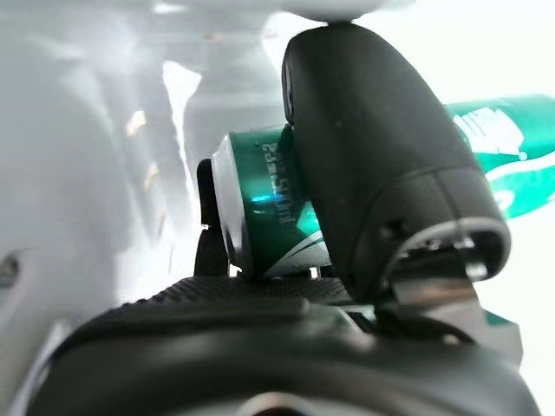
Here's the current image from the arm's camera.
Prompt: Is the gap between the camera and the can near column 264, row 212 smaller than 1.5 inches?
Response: no

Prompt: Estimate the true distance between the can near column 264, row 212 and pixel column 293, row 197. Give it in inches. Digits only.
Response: 0.4

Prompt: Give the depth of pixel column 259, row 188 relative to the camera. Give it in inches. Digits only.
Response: 3.1

